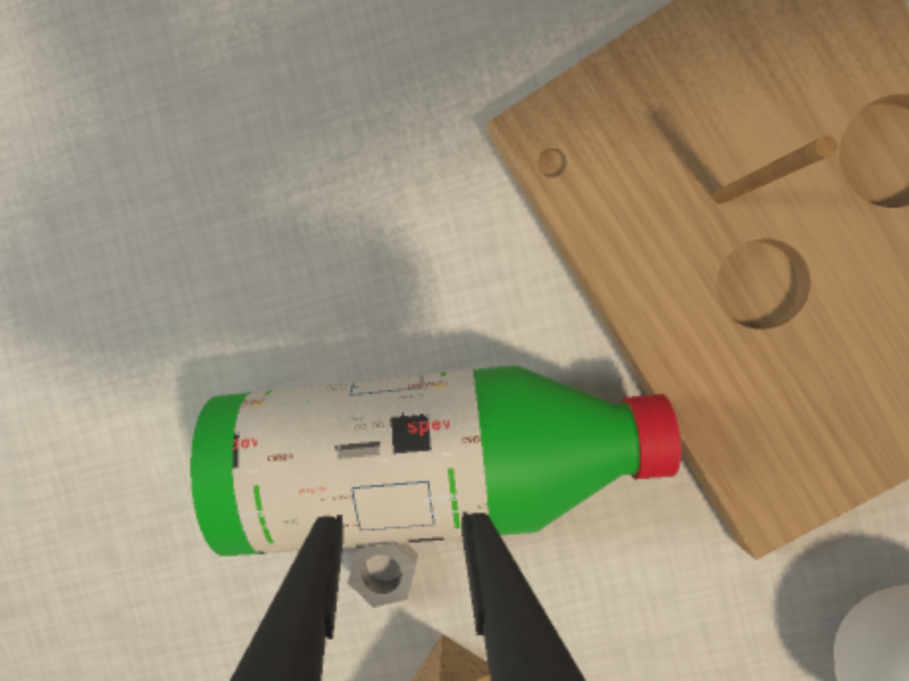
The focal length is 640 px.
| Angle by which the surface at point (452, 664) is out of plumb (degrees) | 0 deg |
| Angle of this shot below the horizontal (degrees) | 88 deg |
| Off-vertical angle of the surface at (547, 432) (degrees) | 55 deg |
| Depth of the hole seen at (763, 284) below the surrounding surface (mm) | 9 millimeters |
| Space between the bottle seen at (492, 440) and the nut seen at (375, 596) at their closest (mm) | 10 millimeters |
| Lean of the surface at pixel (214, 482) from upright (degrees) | 83 deg |
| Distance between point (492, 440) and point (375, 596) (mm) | 99 millimeters |
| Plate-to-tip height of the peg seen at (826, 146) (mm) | 69 millimeters |
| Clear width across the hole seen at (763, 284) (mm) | 34 millimeters |
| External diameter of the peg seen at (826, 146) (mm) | 6 millimeters |
